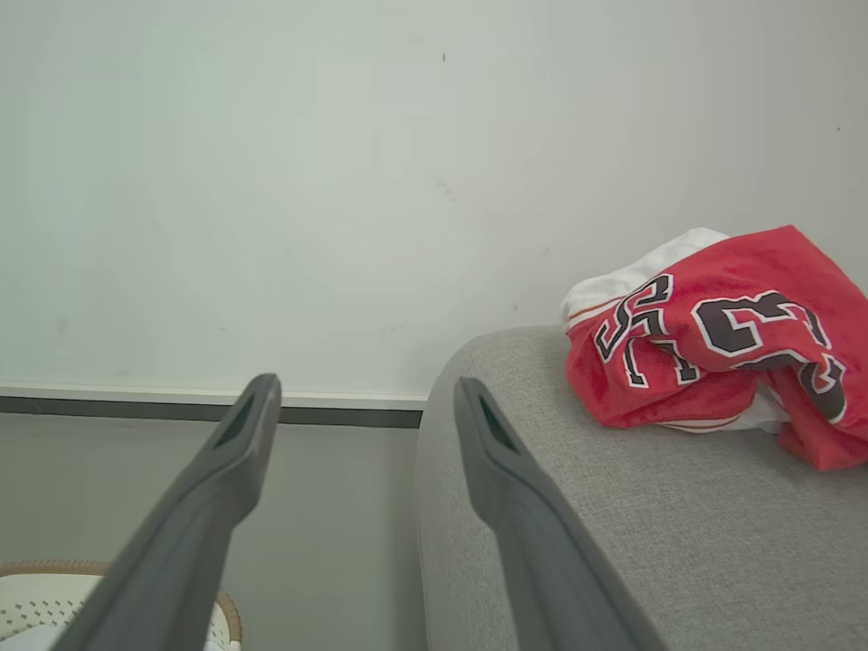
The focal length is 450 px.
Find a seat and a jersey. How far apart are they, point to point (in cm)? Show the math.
Seat: pixel (655, 525), depth ≈ 24.3 cm
Jersey: pixel (753, 353), depth ≈ 24.3 cm
Difference across the image ≈ 11.2 cm
Depth difference = 24.3 − 24.3 = 0.0 cm
Straight-line distance = √(difference across the image² + depth difference²) = √(11.2² + 0.0²) = 11.2 cm
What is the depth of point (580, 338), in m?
0.33
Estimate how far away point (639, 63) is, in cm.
54.6
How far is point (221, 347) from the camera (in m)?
0.74
